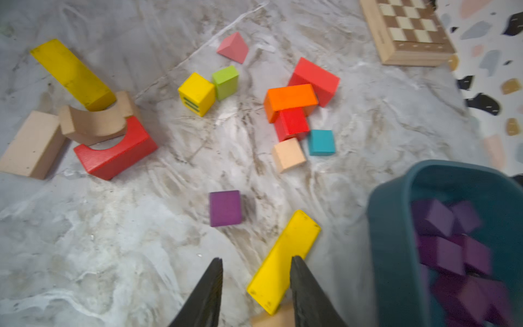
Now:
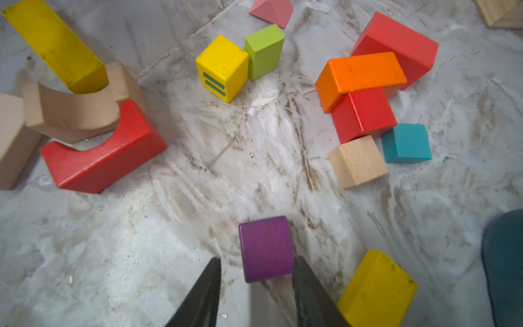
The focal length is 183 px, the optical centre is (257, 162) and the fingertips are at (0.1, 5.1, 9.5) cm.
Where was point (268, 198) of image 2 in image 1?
[229, 180]
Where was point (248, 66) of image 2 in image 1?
[214, 92]
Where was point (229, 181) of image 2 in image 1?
[202, 170]
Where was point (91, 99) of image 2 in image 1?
[102, 114]
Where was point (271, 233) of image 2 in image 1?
[228, 199]
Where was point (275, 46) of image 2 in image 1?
[232, 80]
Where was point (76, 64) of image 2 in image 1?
[90, 90]
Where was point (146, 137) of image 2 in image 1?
[145, 140]
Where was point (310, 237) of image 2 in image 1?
[257, 204]
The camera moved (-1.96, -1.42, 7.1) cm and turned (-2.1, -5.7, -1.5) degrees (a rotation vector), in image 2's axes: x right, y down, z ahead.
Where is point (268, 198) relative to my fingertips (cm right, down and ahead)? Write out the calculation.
Match in image 1: (229, 180)
Lens distortion: small
With the camera's turn undone = (229, 180) rotated by (2.1, 5.7, 1.5) degrees = (247, 173)
Parallax in y = 173 − 198 = -25 px
Pixels from centre = 173 − 162 = 11 px
Depth = (focal length × move down − pixels from centre × move ahead) ÷ parallax = (183 × (-1.42) − 11 × 7.1) ÷ (-25) = (-259.86 − 78.1) ÷ (-25) = -337.96 ÷ (-25) = 13.5 cm
Right of the camera ≈ 0.8 cm
Down from the camera ≈ 2.5 cm
Offset = (right, down, depth) − fingertips = (0.8, 2.5, 13.5) − (0.1, 5.1, 9.5) = (0.7, -2.6, 4.0) cm
Between the fingers? no
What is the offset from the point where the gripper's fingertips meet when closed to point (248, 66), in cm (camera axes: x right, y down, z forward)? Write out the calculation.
Match in image 1: (214, 92)
Lens distortion: small
With the camera's turn undone = (214, 92) rotated by (2.1, 5.7, 1.5) degrees = (234, 85)
Parallax in y = 85 − 66 = 19 px
Pixels from centre = 85 − 162 = -77 px
Depth = (focal length × move down − pixels from centre × move ahead) ÷ parallax = (183 × (-1.42) − (-77) × 7.1) ÷ 19 = (-259.86 − (-546.7)) ÷ 19 = 286.84 ÷ 19 = 15.1 cm
Right of the camera ≈ -0.8 cm
Down from the camera ≈ -7.3 cm
Offset = (right, down, depth) − fingertips = (-0.8, -7.3, 15.1) − (0.1, 5.1, 9.5) = (-0.9, -12.4, 5.6) cm
Between the fingers? no
